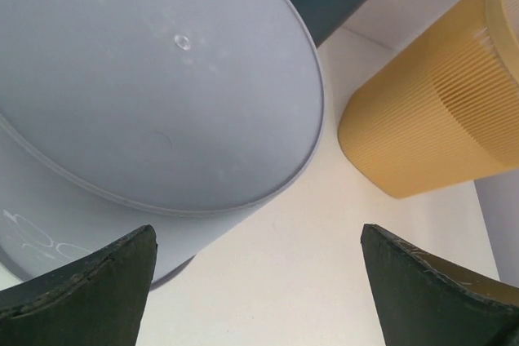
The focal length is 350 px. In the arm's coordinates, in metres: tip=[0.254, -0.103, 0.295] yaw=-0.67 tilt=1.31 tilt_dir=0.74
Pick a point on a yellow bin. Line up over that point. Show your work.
Yellow bin: pixel (483, 103)
Spot straight below the gripper: (129, 292)
Error right in the image ≈ 0.343 m
Error up in the image ≈ 0.218 m
Image right, in the arm's axes = (cos(yaw), sin(yaw)) = (cos(-0.67), sin(-0.67)) = (0.784, -0.621)
Image up, in the arm's axes = (-sin(yaw), cos(yaw)) = (0.621, 0.784)
Move = error right × image right + error up × image up = 0.343 × (0.784, -0.621) + 0.218 × (0.621, 0.784) = (0.404, -0.042) m
Goal = tip + move = (0.254, -0.103) + (0.404, -0.042) = (0.658, -0.145) m
Distance to move = √(0.404² + (-0.042)²) = 0.406 m
Already lined up (within 0.02 m)? 0.406 ≥ 0.02, so no
